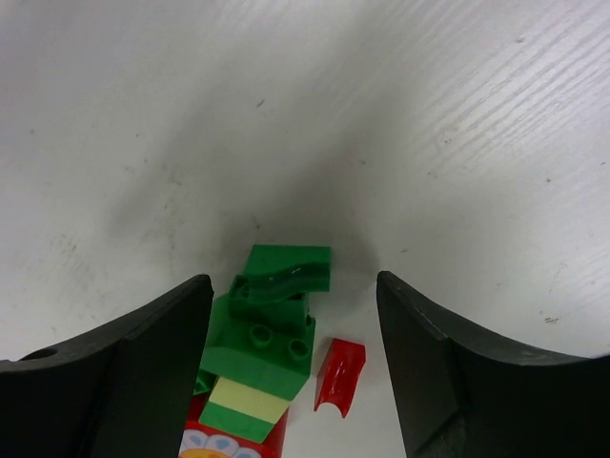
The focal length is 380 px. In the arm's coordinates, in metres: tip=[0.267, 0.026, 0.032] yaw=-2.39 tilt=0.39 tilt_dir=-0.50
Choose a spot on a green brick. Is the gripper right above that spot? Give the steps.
Green brick: at (219, 417)
Where the gripper would land: (293, 280)
Offset right in the picture: about -0.033 m
Offset up in the picture: about -0.065 m
Picture right, in the arm's axes = (cos(yaw), sin(yaw)) = (cos(-2.39), sin(-2.39)) = (-0.731, -0.683)
Picture up, in the arm's axes = (-sin(yaw), cos(yaw)) = (0.683, -0.731)
Move = offset right * picture right + offset up * picture up = -0.033 * (-0.731, -0.683) + (-0.065) * (0.683, -0.731) = (-0.020, 0.070) m
Target = tip + move = (0.267, 0.026) + (-0.020, 0.070) = (0.247, 0.096) m
Distance to move = sqrt((-0.020)^2 + 0.070^2) = 0.073 m
Lined up (within 0.02 m)? 0.073 >= 0.02, so no
